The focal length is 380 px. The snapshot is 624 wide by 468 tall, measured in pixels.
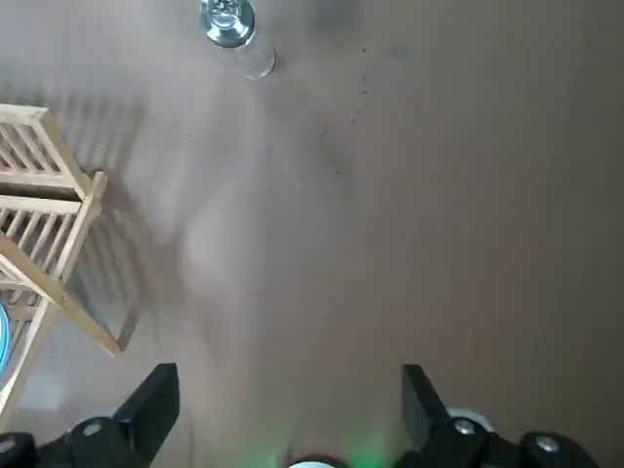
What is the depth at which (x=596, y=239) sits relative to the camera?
1.889ft

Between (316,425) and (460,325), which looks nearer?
(460,325)

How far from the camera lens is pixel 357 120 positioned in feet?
1.774

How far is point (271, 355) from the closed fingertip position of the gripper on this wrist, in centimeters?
49.1

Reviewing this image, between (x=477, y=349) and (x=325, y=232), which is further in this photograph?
(x=477, y=349)

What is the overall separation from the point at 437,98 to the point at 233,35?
11.85 inches

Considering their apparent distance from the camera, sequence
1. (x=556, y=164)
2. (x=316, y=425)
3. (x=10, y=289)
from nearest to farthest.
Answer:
(x=10, y=289)
(x=556, y=164)
(x=316, y=425)

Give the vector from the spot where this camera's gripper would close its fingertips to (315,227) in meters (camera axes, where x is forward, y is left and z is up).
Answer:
(0.419, -0.012, 0.067)

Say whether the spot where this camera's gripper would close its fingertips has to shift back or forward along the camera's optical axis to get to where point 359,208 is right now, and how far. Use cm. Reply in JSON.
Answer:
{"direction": "forward", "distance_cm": 41.2}

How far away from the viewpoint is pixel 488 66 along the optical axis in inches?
20.65

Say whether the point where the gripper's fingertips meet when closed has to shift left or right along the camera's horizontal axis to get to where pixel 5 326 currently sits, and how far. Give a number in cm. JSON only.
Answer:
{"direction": "left", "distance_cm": 34.2}

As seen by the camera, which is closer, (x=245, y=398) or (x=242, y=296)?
(x=242, y=296)

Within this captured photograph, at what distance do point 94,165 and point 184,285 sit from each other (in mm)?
223

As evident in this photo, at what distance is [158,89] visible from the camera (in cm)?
53.2

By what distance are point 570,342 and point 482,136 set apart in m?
0.371

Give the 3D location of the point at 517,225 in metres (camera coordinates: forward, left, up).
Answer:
(0.572, -0.311, 0.015)

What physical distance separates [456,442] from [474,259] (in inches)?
21.22

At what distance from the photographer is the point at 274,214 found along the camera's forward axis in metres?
0.571

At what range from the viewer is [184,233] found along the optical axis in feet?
1.896

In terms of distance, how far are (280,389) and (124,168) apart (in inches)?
16.98

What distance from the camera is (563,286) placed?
0.592m

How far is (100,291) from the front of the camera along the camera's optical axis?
0.598m

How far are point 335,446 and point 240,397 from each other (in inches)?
7.47

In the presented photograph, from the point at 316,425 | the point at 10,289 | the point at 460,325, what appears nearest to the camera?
the point at 10,289

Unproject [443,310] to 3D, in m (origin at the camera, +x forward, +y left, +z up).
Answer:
(0.602, -0.208, -0.120)

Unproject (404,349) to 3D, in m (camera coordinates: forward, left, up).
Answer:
(0.618, -0.149, -0.187)

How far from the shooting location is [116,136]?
546mm
